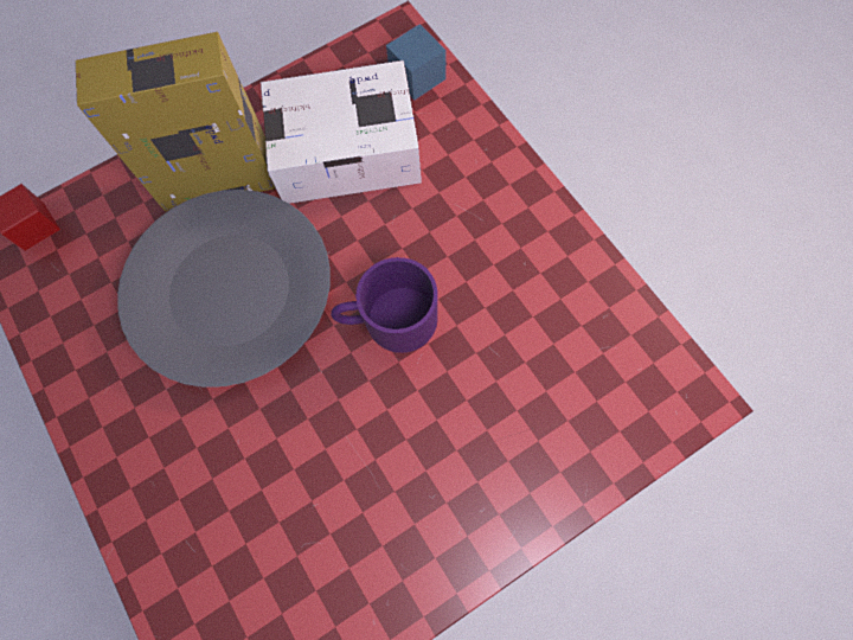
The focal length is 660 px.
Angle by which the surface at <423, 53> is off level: 0 deg
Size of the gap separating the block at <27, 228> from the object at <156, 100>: 0.131 m
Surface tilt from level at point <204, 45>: 0 deg
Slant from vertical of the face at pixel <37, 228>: 0 deg
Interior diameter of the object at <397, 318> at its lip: 0.078 m
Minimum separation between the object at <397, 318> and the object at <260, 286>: 0.019 m
